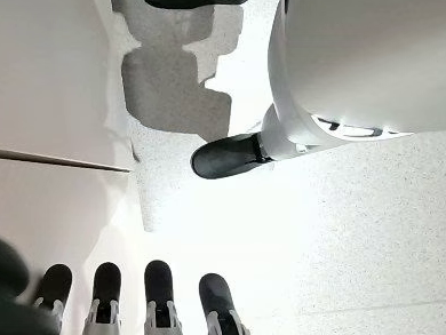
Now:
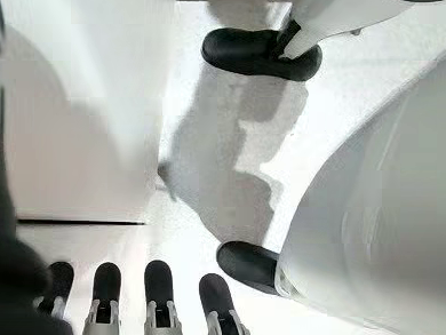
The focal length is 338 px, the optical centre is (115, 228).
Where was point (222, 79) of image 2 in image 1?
[167, 18]
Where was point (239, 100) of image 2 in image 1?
[188, 33]
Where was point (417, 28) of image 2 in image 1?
out of view
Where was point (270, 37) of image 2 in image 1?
out of view
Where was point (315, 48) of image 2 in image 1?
out of view
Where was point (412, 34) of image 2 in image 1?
out of view
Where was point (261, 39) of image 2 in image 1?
out of view
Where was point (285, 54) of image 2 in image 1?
out of view
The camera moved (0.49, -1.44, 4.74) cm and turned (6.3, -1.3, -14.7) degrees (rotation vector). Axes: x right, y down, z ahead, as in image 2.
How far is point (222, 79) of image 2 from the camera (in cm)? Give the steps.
In image 1: (167, 18)
Lens distortion: small
Without the rotation = (167, 18) rotated by (-6.3, 1.3, 14.7) degrees = (216, 85)
Disparity in x = 216 − 222 = -6 px, too small to triangulate
Depth by eye ≈ 54.9 cm
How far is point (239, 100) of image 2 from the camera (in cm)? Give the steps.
In image 1: (188, 33)
Lens distortion: small
Without the rotation = (188, 33) rotated by (-6.3, 1.3, 14.7) degrees = (233, 102)
Disparity in x = 233 − 239 = -6 px, too small to triangulate
Depth by eye ≈ 54.6 cm
